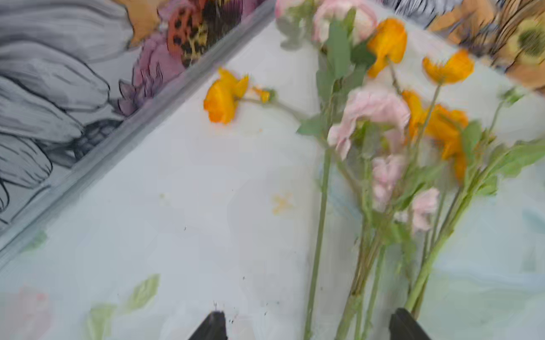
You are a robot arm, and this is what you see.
1. How far off is the surface at [211, 166] from the surface at [171, 292] in millimetres?
approx. 112 mm
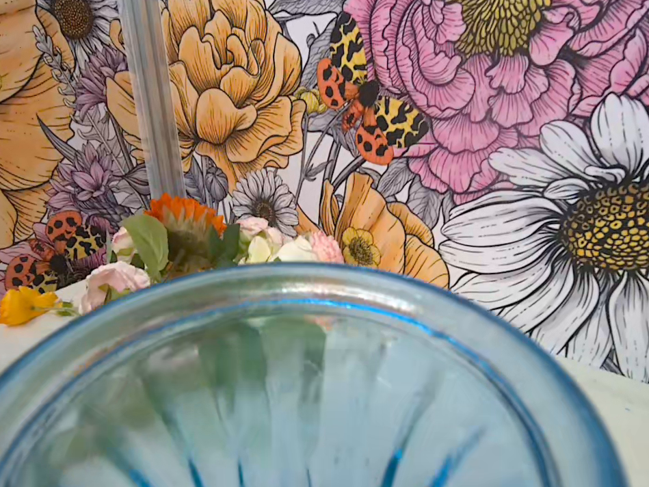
2. How far off is the surface at [330, 49] from the surface at [604, 185] in millimetres?
approx. 320 mm
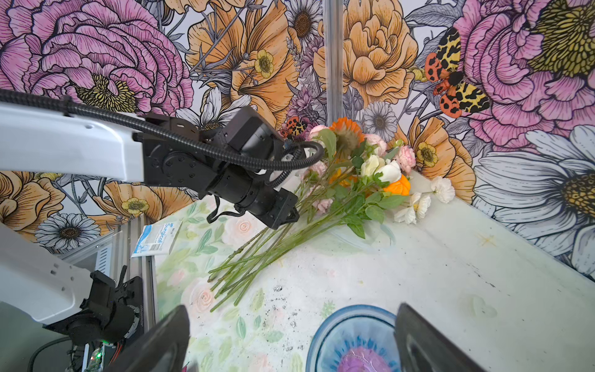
3. How far off is the surface at [447, 119] from the surface at [490, 100] in millimetres?
approx. 83 mm
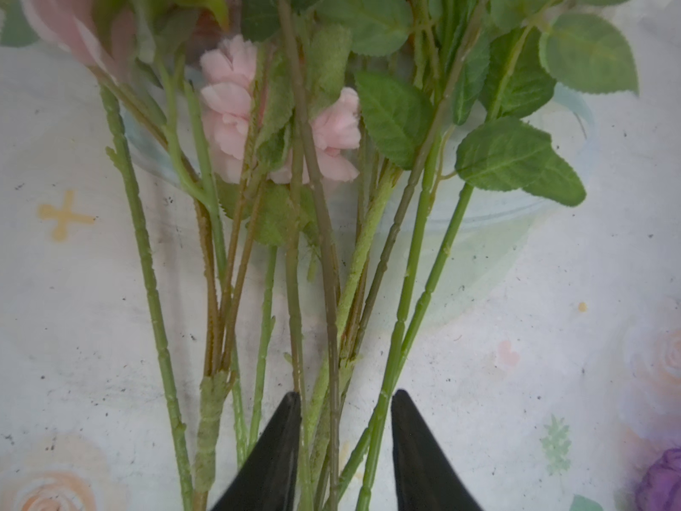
4. How far off is the surface at [582, 128] from the surface at [599, 73] in millimetres?
approx. 66 mm
